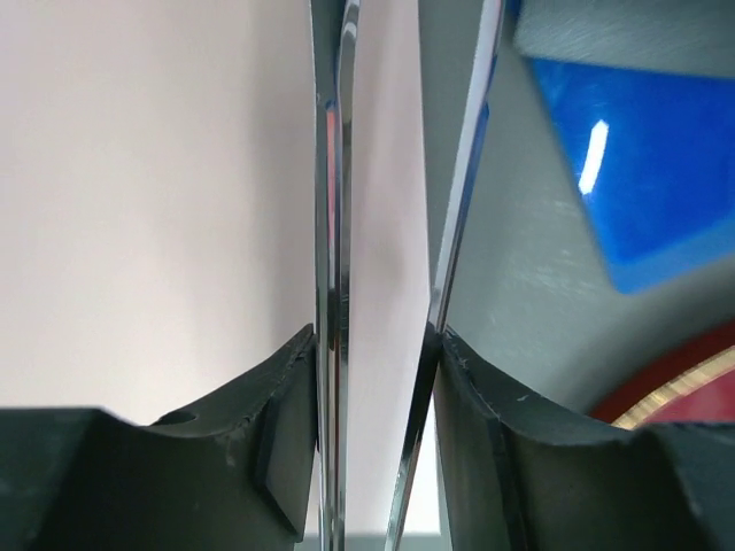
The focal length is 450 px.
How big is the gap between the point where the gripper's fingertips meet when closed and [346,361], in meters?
0.033

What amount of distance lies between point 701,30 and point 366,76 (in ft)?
0.336

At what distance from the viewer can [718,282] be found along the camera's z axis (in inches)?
6.67

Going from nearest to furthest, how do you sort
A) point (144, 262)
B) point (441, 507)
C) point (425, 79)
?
point (425, 79)
point (144, 262)
point (441, 507)

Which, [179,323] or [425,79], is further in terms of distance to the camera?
[179,323]

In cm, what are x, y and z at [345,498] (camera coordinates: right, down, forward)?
(-1.3, 10.3, 20.7)

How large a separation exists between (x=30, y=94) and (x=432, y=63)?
134 mm

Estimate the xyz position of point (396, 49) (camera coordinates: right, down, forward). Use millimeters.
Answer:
(7, -72, 143)

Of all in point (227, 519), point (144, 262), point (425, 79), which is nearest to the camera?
point (227, 519)

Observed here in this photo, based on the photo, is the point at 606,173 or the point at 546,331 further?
the point at 546,331

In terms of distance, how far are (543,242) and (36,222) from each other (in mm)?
190

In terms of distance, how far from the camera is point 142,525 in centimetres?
4.4

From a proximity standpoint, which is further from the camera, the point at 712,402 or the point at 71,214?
the point at 712,402

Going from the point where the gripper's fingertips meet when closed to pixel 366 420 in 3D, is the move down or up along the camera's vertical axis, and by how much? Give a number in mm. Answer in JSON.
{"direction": "down", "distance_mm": 42}

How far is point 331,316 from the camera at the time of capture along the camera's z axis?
0.172m

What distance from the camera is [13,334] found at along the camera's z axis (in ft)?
0.607

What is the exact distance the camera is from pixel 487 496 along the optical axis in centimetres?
7.0

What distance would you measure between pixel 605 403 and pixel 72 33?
240 millimetres

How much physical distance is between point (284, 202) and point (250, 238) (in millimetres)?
19

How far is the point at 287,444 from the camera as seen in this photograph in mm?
91

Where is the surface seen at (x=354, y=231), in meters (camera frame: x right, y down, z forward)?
(-0.007, -0.016, 0.164)

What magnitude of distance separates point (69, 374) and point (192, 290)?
2.88 inches

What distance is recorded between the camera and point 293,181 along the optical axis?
0.518 ft

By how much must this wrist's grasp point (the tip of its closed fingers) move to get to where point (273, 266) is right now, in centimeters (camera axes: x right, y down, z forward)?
(-3.8, -2.3, 1.9)

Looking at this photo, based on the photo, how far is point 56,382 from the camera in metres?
0.193

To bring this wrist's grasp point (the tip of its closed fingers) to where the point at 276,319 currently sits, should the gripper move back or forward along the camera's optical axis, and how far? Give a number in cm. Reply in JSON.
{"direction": "forward", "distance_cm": 2.6}

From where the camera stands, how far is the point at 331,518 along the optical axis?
202 mm
